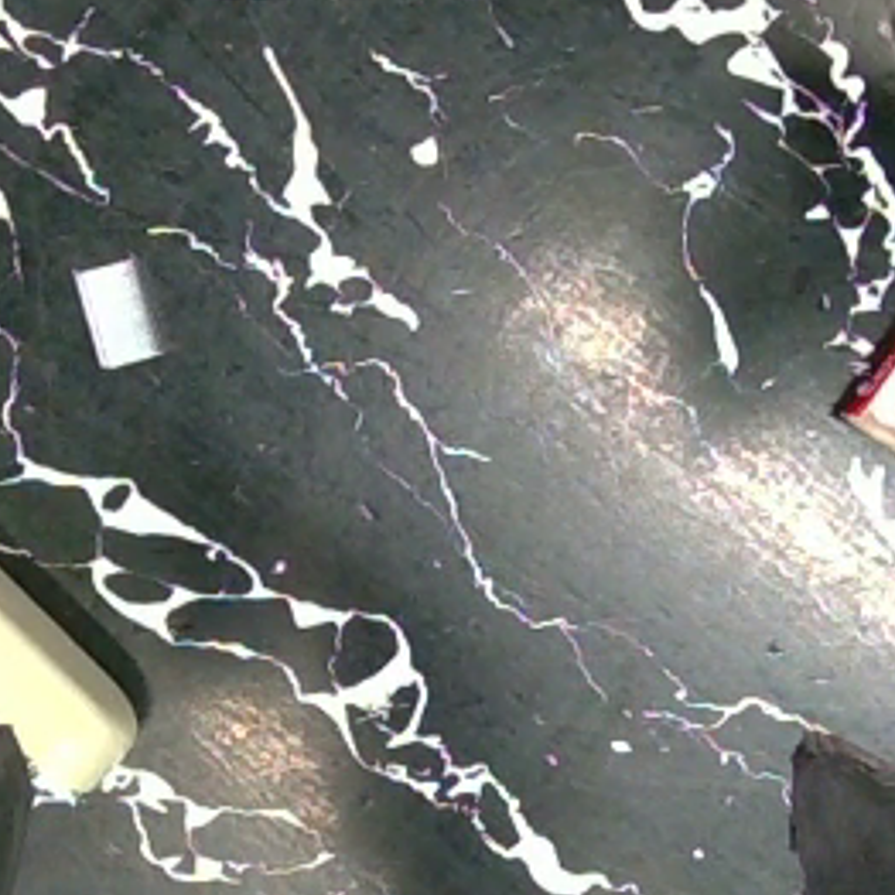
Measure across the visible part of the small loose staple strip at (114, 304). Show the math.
Actual size: about 2.1 cm
Opposite edges: (103, 266), (133, 364)
Size in the image = sqrt((133 - 103)^2 + (364 - 266)^2) = 102 px
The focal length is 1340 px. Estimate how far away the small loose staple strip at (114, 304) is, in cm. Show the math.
Distance from the camera = focal length * actual size / size in the image = 1340 * 2.1 / 102 = 27.6 cm
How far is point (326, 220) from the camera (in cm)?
27.8
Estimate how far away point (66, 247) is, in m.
0.28
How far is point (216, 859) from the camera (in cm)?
29.3
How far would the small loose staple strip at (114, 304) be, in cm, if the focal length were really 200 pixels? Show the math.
Distance from the camera = focal length * actual size / size in the image = 200 * 2.1 / 102 = 4.1 cm
